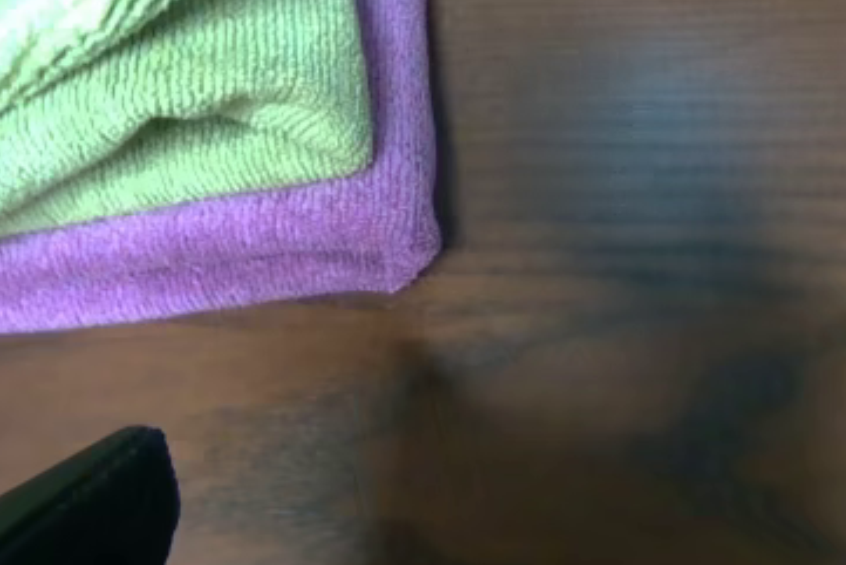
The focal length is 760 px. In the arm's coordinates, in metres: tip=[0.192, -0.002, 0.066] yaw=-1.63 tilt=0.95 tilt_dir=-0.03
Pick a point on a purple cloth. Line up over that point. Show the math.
Purple cloth: pixel (340, 235)
Going straight down, the gripper lands at: (518, 518)
Error right in the image ≈ -0.038 m
Error up in the image ≈ 0.055 m
Image right, in the arm's axes = (cos(yaw), sin(yaw)) = (cos(-1.63), sin(-1.63)) = (-0.059, -0.998)
Image up, in the arm's axes = (-sin(yaw), cos(yaw)) = (0.998, -0.059)
Move = error right × image right + error up × image up = -0.038 × (-0.059, -0.998) + 0.055 × (0.998, -0.059) = (0.057, 0.035) m
New position = tip + move = (0.192, -0.002) + (0.057, 0.035) = (0.249, 0.033) m
Length of the move = √(0.057² + 0.035²) = 0.067 m
Lined up already (within 0.02 m)? 0.067 ≥ 0.02, so no
